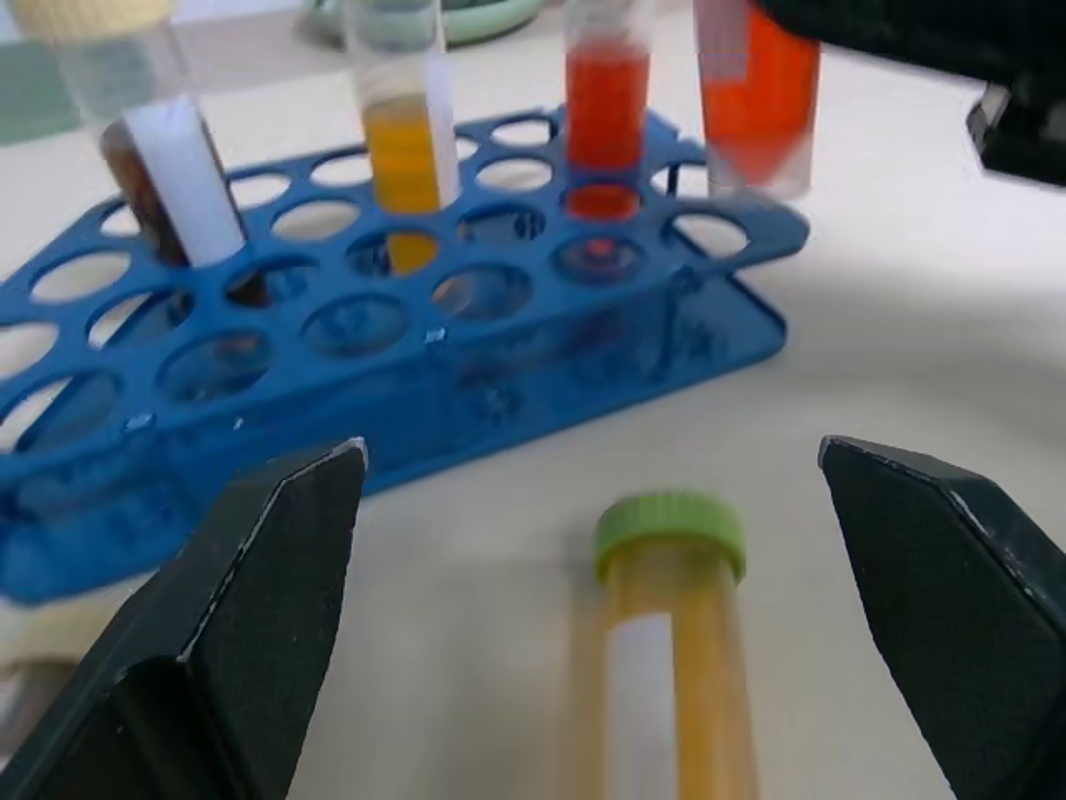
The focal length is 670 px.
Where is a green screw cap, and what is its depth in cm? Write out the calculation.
Location: (660, 515)
Edge pixels: (597, 533), (743, 537)
Span in pixels = √((743 − 597)² + (537 − 533)²) = 146 px
Actual span ≈ 3.3 cm
Distance from the camera = focal length × actual span / span in pixels = 670 × 3.3 / 146 = 15.1 cm
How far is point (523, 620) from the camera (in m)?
0.163
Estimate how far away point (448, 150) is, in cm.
21.1
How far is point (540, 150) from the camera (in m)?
0.246
